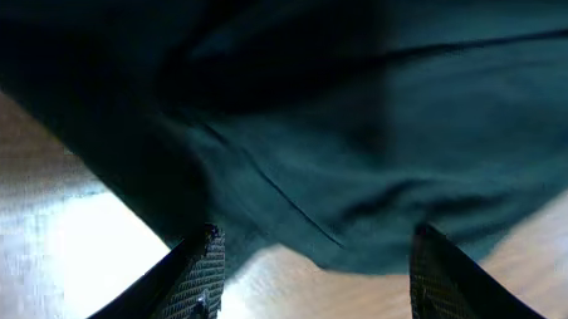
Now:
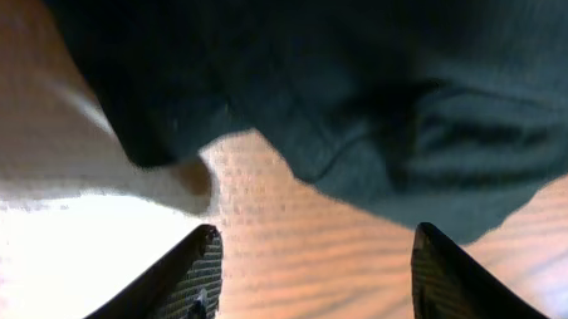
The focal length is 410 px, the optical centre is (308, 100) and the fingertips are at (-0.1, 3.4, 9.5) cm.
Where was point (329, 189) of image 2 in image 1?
[345, 269]
